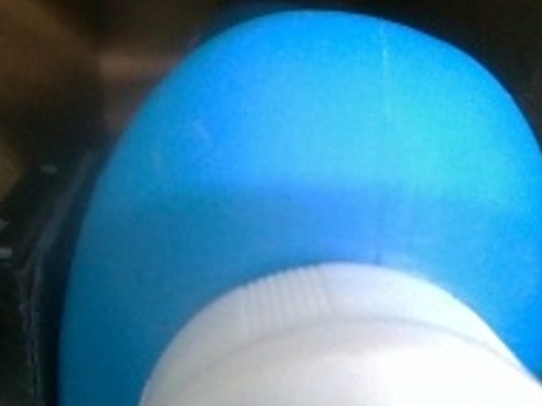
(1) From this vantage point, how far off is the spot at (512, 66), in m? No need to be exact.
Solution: ~0.11 metres
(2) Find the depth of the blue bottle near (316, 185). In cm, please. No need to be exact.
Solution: ~7 centimetres
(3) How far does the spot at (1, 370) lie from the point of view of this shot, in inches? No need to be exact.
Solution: ~3 inches
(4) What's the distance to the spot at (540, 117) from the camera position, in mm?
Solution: ~107 millimetres
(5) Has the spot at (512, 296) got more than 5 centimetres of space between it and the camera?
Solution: yes
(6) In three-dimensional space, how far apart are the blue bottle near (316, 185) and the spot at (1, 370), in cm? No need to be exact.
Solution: ~4 centimetres
